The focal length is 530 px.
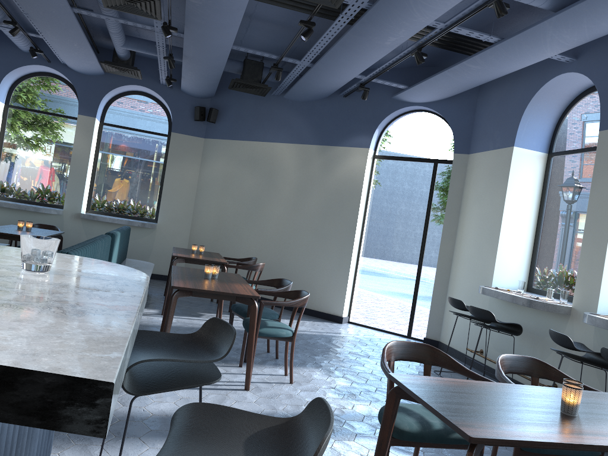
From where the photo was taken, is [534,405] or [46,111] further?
[46,111]

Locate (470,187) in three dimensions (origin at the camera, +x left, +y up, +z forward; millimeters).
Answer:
(-2217, 534, 7009)

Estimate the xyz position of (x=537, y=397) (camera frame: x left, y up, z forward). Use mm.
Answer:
(-1062, -770, 2393)

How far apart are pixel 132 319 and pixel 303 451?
487 millimetres

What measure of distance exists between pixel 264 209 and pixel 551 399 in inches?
267

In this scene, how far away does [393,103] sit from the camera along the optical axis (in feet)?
25.6

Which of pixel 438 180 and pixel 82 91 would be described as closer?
pixel 438 180

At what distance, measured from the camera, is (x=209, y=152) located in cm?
956

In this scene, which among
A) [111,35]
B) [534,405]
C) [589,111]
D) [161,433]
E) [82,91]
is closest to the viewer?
[534,405]

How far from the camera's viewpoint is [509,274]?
629 cm

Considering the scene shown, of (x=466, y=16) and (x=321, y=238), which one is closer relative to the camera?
(x=466, y=16)

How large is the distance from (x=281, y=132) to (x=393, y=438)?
6.80m

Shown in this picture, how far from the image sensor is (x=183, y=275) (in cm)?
479

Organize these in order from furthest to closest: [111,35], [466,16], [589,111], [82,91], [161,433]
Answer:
[82,91] → [111,35] → [589,111] → [466,16] → [161,433]

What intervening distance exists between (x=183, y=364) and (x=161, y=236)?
311 inches

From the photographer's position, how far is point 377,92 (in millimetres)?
7940

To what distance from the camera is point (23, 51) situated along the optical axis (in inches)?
350

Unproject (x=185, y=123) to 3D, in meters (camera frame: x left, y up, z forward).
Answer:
(2.15, 1.90, 9.56)

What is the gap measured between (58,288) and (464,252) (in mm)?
6189

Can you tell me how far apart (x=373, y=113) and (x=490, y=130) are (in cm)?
185

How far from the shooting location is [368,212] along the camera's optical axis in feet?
26.6

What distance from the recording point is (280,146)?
8.78 metres

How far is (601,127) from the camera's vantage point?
4952 mm
